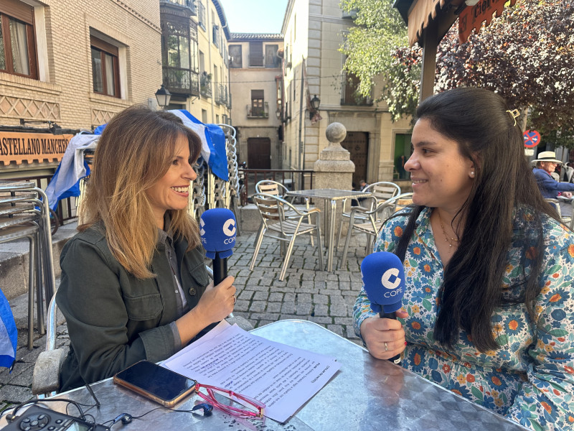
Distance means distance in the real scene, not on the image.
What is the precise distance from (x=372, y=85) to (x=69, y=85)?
13297mm

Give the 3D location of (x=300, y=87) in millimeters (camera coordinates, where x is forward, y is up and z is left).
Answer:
(19219, 6627, -728)

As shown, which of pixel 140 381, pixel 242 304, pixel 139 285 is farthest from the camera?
pixel 242 304

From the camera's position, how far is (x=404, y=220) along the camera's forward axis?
165 centimetres

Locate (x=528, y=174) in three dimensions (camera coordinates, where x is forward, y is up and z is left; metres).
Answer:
(1.40, 0.16, -0.92)

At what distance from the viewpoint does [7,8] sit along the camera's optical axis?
294 inches

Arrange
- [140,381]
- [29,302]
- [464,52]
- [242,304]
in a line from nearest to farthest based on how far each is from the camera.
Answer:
[140,381]
[29,302]
[242,304]
[464,52]

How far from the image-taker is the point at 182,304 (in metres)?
1.59

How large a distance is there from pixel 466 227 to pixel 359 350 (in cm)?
62

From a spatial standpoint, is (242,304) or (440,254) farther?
(242,304)

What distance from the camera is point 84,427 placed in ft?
2.82

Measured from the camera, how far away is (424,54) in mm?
3854

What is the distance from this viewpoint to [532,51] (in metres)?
9.08

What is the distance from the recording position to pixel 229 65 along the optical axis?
34.8 meters

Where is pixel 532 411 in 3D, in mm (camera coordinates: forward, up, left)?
(1139, -605, -758)

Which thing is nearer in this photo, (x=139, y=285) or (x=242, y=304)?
(x=139, y=285)

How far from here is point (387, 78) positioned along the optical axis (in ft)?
53.6

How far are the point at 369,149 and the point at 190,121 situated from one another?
15.7 metres

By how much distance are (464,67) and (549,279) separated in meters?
10.7

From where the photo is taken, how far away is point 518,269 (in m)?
1.30

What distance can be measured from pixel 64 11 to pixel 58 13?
0.23m

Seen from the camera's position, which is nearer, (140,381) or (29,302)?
(140,381)

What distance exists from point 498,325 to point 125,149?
151cm
